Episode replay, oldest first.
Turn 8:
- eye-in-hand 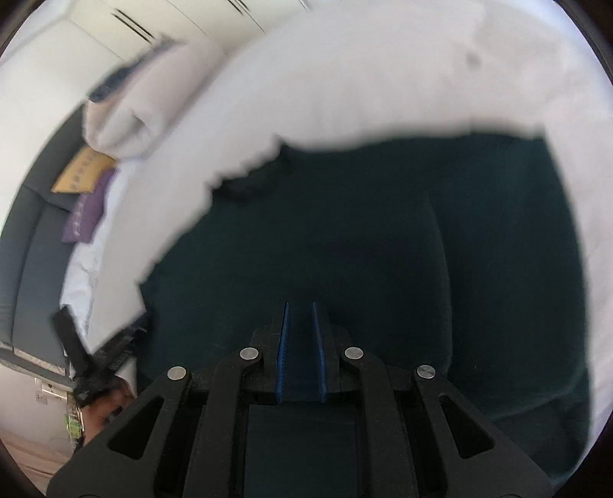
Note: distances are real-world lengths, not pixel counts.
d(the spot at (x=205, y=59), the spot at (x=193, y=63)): 111 mm
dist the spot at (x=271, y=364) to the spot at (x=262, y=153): 342 mm
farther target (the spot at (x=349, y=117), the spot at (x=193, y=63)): The spot at (x=193, y=63)
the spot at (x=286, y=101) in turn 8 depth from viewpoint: 389 mm
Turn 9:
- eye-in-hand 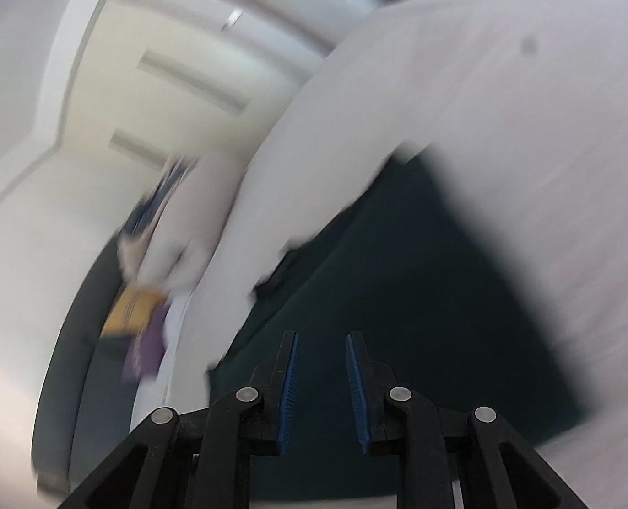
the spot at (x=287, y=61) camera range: 2152 mm
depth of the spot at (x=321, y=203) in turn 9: 492 mm
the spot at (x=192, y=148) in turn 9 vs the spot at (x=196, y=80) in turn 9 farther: The spot at (x=192, y=148) in turn 9
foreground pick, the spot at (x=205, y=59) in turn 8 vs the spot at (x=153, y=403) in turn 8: The spot at (x=153, y=403) in turn 8
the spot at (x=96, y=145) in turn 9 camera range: 2333 mm
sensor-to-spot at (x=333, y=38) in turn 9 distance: 2351 mm
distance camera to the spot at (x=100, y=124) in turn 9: 2209 mm
